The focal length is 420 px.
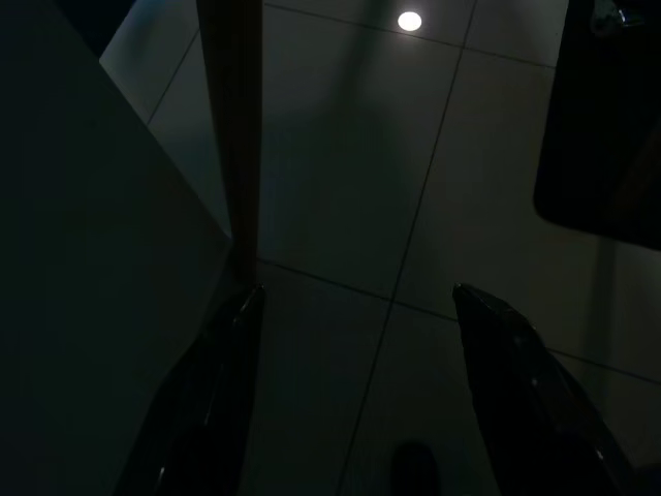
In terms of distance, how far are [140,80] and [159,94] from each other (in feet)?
0.19

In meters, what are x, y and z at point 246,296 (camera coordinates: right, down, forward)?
(-0.021, 0.012, 0.101)

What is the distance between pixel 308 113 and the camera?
2.734ft

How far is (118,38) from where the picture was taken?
0.89m

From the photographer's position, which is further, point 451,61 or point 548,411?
point 451,61

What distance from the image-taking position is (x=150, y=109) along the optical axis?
83.3 cm

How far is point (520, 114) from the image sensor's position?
2.698 ft

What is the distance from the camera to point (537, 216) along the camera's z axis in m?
0.76

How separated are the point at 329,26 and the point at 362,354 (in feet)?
2.29

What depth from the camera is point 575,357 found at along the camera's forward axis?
2.221ft

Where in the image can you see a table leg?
[237,134]

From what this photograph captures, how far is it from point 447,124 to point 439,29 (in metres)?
0.24

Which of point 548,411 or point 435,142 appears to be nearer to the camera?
point 548,411

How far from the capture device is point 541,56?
860mm

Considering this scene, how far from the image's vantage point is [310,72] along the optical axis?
2.820ft

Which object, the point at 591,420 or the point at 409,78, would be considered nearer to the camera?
the point at 591,420

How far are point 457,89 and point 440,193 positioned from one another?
23.8cm

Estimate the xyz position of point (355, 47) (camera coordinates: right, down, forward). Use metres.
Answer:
(0.052, -0.433, 0.878)
